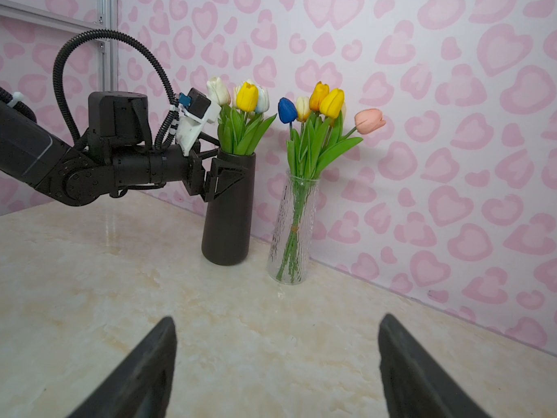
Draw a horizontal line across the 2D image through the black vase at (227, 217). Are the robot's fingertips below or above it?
Below
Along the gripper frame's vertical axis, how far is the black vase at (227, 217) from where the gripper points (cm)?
21.2 centimeters down
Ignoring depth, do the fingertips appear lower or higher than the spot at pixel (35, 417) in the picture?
Higher
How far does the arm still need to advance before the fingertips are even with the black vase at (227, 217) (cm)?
About 36.9 centimeters
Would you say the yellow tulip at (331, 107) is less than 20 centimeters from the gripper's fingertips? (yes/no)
No
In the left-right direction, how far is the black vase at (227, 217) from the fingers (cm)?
8.6 centimeters left
